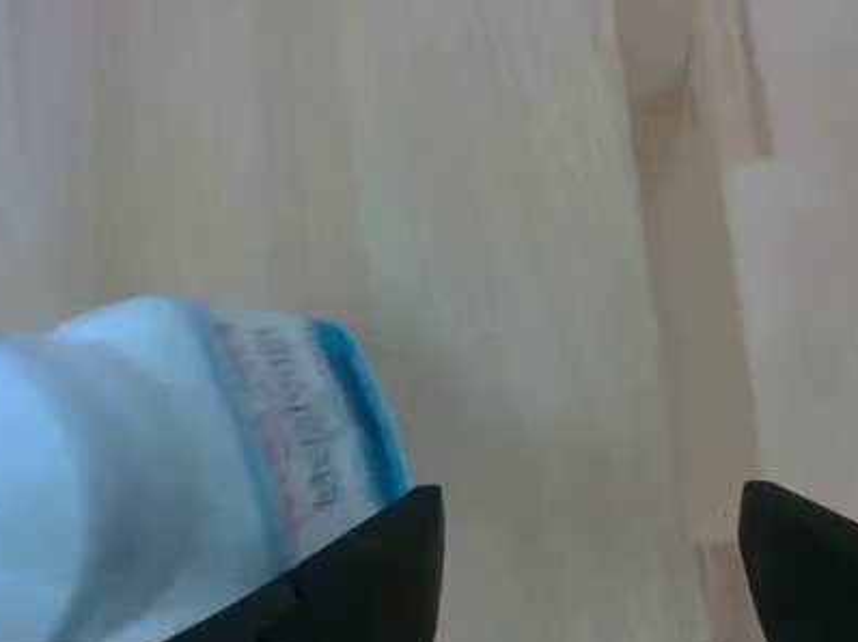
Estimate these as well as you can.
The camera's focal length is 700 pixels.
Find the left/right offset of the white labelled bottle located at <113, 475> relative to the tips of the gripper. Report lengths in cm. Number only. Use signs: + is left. +5.5
